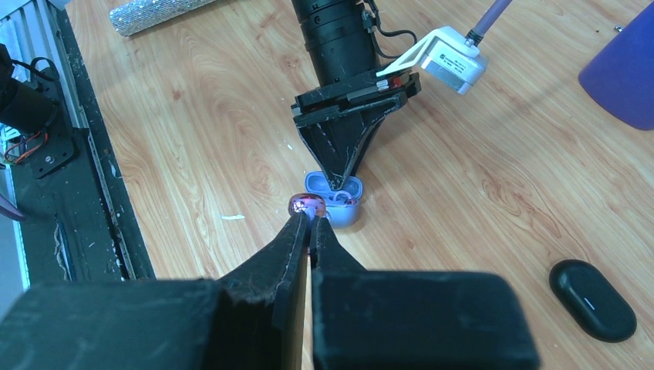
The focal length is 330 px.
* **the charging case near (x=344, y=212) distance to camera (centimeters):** 32.4
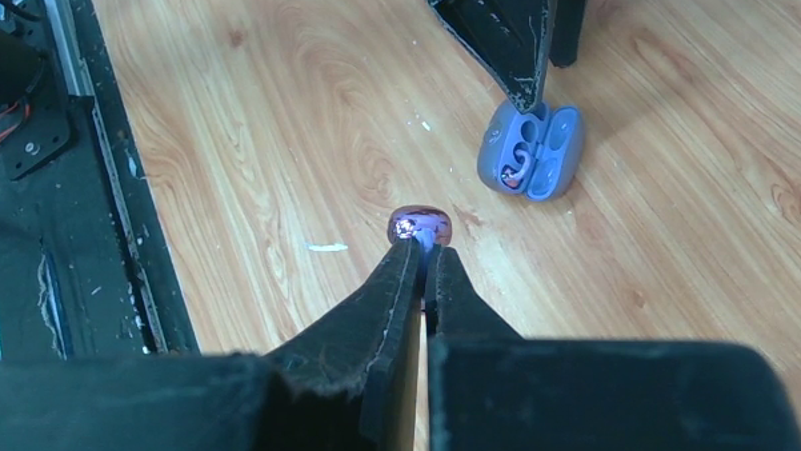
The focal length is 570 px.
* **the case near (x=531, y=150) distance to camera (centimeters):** 34.2
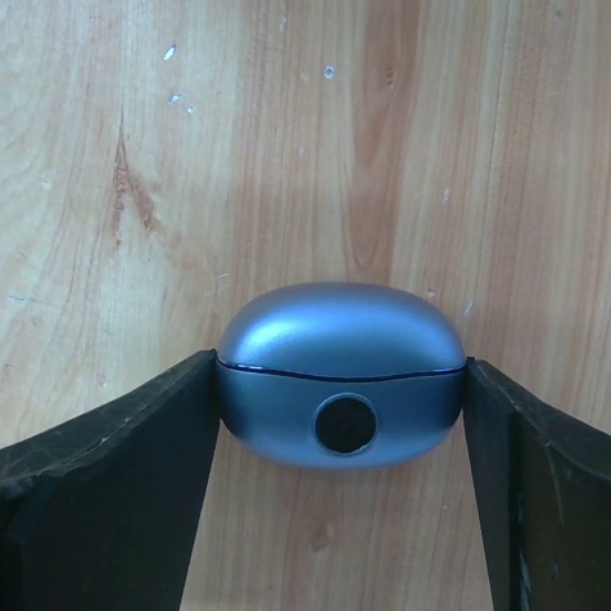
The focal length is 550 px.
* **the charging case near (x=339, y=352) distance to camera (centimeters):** 12.9
